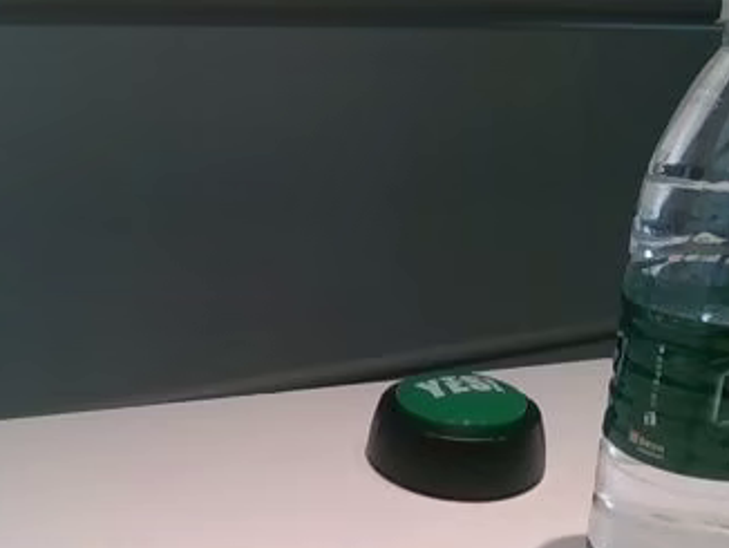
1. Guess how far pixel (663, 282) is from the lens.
27.8 cm
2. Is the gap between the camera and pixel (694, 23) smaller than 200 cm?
yes
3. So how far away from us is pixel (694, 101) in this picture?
27.7 cm
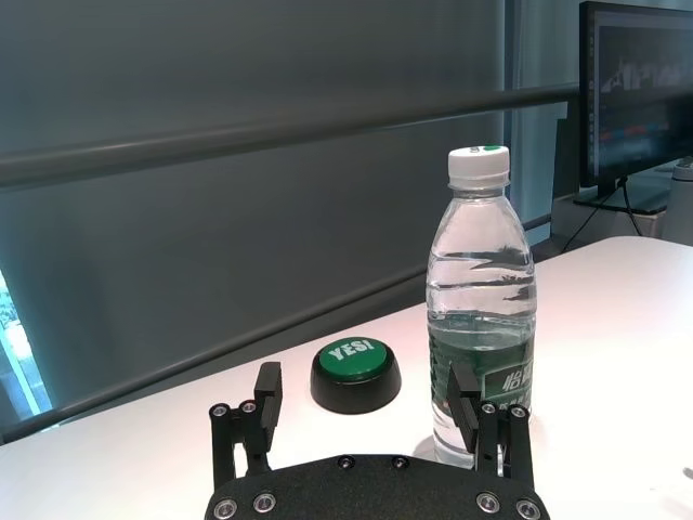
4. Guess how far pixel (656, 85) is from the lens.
100.2 cm
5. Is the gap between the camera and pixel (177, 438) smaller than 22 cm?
no
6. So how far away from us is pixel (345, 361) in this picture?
37.8 cm
